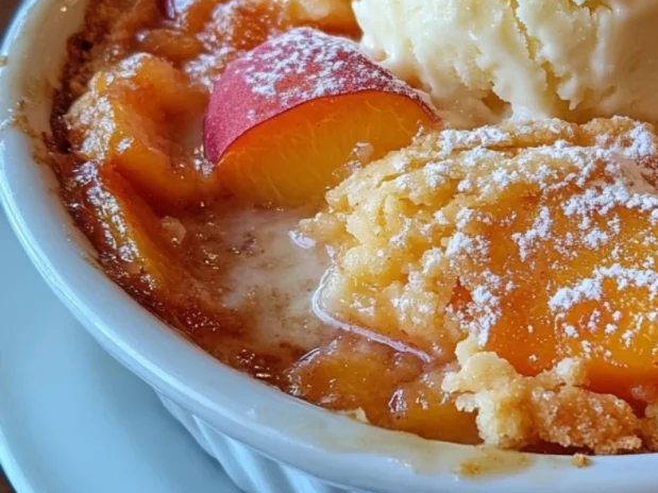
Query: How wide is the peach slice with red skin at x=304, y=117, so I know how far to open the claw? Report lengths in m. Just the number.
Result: 0.032
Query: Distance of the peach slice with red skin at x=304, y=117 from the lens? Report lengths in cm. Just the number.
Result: 23.8
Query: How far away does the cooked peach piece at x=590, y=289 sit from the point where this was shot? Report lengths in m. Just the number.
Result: 0.219
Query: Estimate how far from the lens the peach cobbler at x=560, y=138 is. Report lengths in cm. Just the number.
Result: 24.0
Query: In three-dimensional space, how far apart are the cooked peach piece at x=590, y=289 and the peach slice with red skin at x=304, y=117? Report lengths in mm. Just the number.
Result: 51
